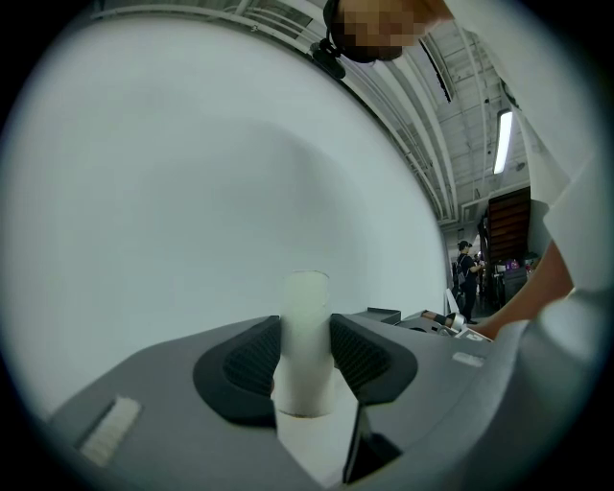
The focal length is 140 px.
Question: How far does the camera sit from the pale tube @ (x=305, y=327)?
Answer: Somewhere near 10.2 cm.

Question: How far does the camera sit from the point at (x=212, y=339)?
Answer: Somewhere near 5.9 cm.

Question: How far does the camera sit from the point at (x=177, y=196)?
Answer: Somewhere near 15.1 cm.

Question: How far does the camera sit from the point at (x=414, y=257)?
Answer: Somewhere near 67.8 cm.

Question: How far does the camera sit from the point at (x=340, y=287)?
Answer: Somewhere near 29.2 cm.

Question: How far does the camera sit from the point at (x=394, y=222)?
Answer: Somewhere near 56.7 cm.

